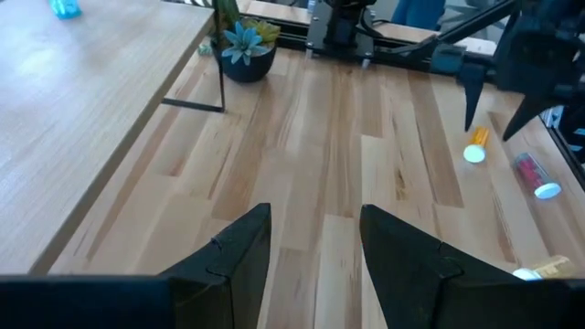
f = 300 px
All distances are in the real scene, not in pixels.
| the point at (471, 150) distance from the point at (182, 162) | 395 mm |
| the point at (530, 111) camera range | 314 mm |
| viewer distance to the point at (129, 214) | 319 mm |
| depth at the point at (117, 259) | 287 mm |
